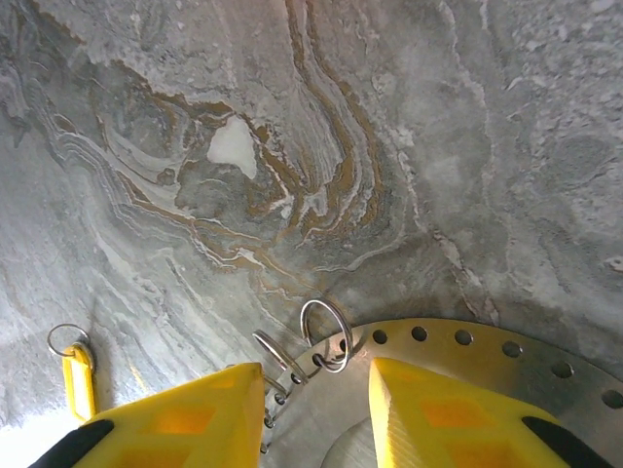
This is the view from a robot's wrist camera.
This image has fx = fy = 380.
Which object, pixel (533, 85) or pixel (96, 187), has more distance to the camera? -> Pixel (96, 187)
How far back from the lens is pixel (458, 337)? Roughly is fine. -> 4 in
Camera-to-pixel (186, 417) range? Roughly is fine. -> 3 in
Check whether the distance from the camera to pixel (521, 18) exceeds 6.1 in. -> No
Give me the range from the camera to pixel (15, 389). Roughly is fine. -> 9 in
how far between pixel (458, 337) and pixel (96, 187)
Roughly is fine. -> 6 in
